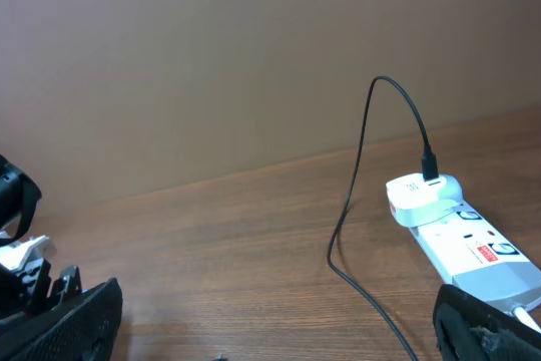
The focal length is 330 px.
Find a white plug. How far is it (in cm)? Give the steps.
Location: (423, 200)
Endpoints: (389, 206), (460, 188)
Size in pixels = sqrt((460 - 389)**2 + (206 - 188)**2) = 73 px
Physical size ~ 6.9 cm
Depth = focal length * physical size / size in pixels = 330 * 6.9 / 73 = 31.2 cm
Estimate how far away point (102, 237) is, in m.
0.636
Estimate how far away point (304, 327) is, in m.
0.300
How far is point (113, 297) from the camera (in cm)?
9.1
